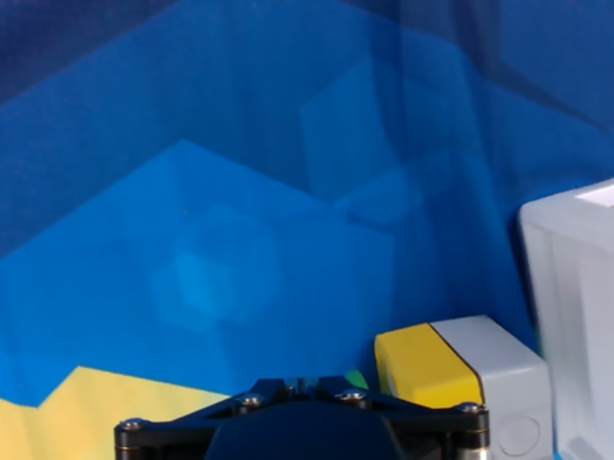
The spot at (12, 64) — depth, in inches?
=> 10.5 inches
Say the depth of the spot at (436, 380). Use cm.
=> 27.0 centimeters
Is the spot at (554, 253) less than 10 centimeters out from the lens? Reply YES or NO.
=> NO
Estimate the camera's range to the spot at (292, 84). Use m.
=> 0.293 meters
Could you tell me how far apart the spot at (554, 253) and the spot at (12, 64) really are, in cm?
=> 28.5 centimeters
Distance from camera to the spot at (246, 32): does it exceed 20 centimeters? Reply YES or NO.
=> YES
